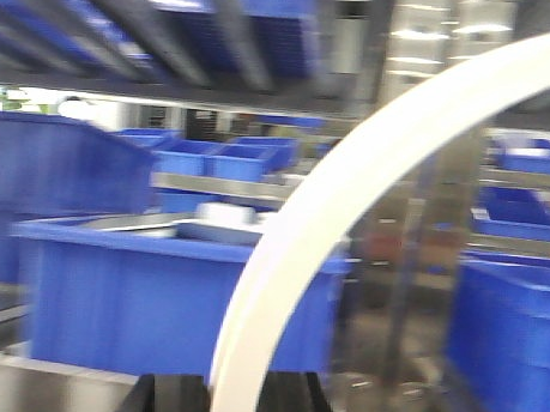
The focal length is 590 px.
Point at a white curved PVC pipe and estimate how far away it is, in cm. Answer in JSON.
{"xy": [460, 97], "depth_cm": 10.0}
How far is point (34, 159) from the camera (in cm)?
95.6
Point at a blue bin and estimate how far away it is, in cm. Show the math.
Position in the image: (26, 162)
Opposite edges: (31, 211), (42, 115)
Size in pixels = √((42 - 31)² + (211 - 115)²) = 97 px
Physical size ≈ 15.4 cm
Distance = focal length × physical size / size in pixels = 590 × 15.4 / 97 = 93.7 cm
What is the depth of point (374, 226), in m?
0.66
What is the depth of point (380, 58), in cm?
66.3
